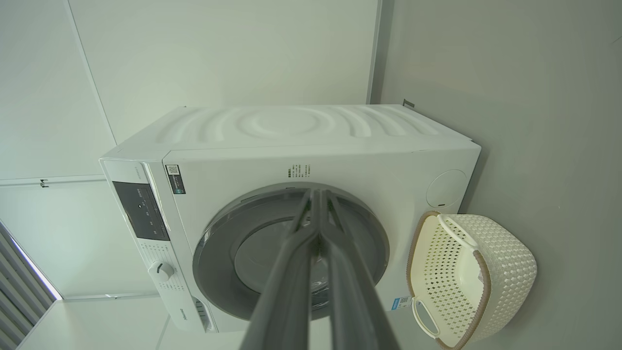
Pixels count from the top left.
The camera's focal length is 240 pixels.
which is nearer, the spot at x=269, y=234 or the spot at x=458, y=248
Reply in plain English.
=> The spot at x=269, y=234 is in front.
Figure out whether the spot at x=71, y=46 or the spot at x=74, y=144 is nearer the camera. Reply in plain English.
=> The spot at x=71, y=46 is closer.
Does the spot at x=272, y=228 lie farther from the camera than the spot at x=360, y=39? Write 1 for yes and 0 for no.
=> 0
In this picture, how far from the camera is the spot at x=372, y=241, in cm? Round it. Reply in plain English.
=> The depth is 54 cm.
